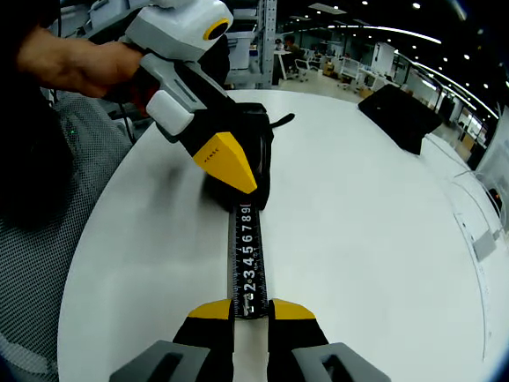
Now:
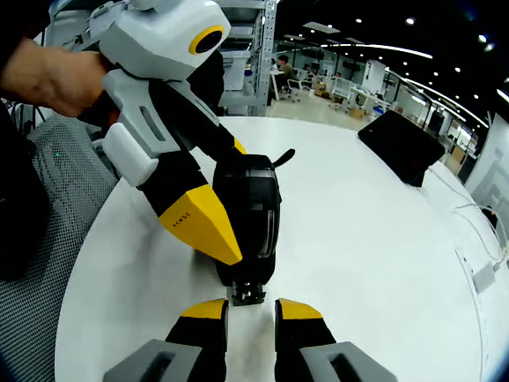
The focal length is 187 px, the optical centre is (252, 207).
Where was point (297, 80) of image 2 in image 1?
[304, 60]
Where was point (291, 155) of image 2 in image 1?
[290, 118]
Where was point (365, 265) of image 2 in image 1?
[358, 210]
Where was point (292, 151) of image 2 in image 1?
[292, 115]
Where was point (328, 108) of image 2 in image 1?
[336, 87]
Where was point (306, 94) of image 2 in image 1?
[314, 74]
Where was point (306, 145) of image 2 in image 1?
[308, 113]
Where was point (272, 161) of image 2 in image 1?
[271, 121]
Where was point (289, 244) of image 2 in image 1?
[285, 186]
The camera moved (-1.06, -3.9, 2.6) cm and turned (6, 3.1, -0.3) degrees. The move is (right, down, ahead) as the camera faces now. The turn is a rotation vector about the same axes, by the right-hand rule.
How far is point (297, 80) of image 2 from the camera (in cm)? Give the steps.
Match in image 1: (304, 60)
Lens distortion: too large to triangulate
Estimated depth ≈ 319.9 cm
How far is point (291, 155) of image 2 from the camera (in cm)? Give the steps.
Match in image 1: (290, 118)
Lens distortion: too large to triangulate
Estimated depth ≈ 30.3 cm
